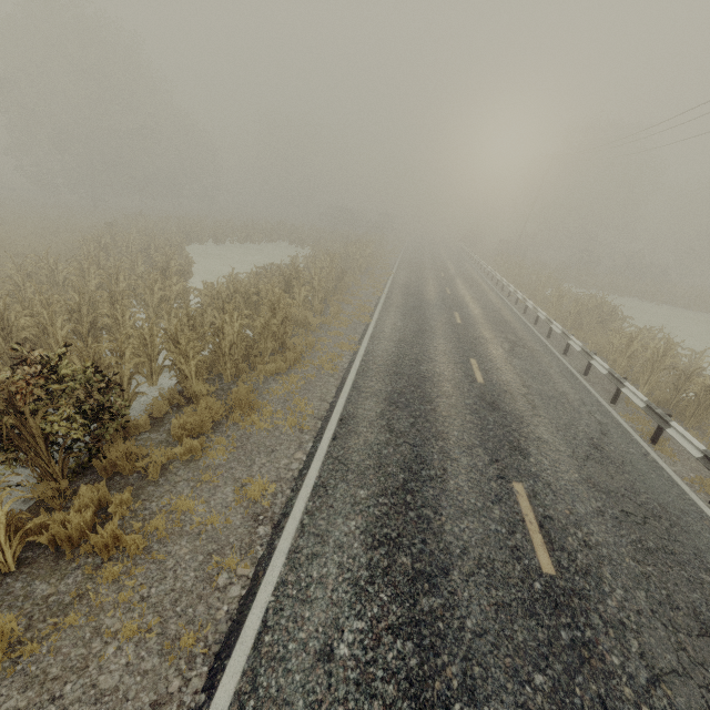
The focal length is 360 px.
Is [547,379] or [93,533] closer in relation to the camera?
[93,533]

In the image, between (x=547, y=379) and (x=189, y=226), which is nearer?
(x=547, y=379)

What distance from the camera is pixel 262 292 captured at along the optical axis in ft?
39.9

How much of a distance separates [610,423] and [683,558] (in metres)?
4.26

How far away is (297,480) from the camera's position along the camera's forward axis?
6.13 metres

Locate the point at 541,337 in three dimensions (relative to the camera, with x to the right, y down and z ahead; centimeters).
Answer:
(815, -75, 1548)

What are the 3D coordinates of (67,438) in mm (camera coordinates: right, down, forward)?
(-4524, 1316, 5578)

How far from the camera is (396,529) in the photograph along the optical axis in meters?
5.26

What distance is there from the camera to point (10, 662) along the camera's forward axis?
11.6ft

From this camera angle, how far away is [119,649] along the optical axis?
3.73 m

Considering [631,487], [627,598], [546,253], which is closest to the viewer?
[627,598]

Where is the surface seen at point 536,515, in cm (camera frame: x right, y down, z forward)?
(296, 262, 580)

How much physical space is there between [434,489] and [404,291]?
50.7 feet

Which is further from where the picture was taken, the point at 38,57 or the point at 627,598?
the point at 38,57

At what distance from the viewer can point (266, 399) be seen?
8.48 meters

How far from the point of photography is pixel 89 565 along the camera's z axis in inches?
176

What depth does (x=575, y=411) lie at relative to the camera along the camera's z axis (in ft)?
31.0

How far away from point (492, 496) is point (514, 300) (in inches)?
772

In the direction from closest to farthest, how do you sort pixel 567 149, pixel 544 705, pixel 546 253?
1. pixel 544 705
2. pixel 567 149
3. pixel 546 253
